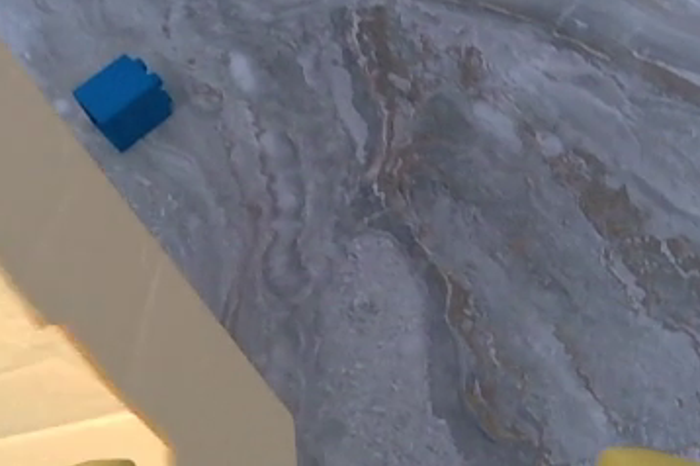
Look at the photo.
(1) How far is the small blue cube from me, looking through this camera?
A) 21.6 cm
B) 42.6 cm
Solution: B
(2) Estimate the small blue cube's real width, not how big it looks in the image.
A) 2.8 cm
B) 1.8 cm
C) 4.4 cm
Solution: C
